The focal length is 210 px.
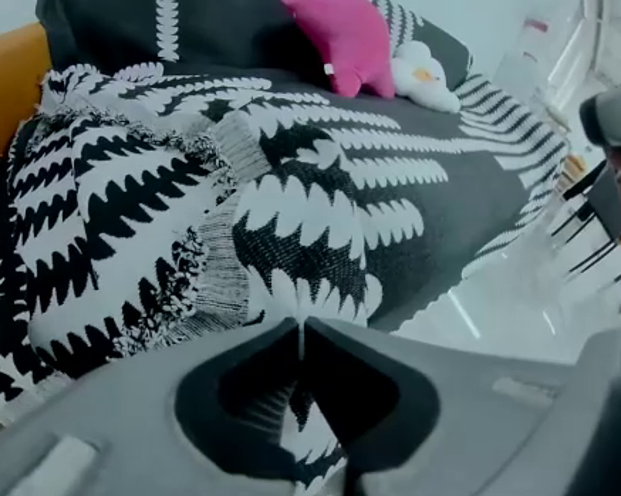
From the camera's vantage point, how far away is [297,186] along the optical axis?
0.452 feet

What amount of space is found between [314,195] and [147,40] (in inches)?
20.36

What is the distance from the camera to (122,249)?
105mm

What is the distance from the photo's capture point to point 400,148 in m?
0.292

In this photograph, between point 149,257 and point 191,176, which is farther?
point 191,176

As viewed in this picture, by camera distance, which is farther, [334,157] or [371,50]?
[371,50]

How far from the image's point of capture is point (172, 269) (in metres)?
0.120

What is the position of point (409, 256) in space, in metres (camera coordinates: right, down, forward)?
(0.104, 0.011, 0.216)

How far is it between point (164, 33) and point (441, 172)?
606 millimetres

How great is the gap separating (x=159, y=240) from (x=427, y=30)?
1.018m

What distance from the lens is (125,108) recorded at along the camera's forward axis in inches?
6.37

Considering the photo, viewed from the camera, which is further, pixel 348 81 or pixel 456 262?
pixel 348 81

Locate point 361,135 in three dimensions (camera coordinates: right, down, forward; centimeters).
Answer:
(7.5, -16.0, 27.8)

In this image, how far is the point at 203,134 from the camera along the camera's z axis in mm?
170

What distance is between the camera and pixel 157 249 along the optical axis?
11.9 cm

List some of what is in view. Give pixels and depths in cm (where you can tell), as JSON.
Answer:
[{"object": "white flower cushion", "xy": [429, 71], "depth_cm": 53.6}, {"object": "pink star cushion", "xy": [341, 29], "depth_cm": 30.0}, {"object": "black-and-white leaf-patterned blanket", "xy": [93, 223]}]

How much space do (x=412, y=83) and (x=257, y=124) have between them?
0.628 meters

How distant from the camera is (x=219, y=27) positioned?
0.964ft
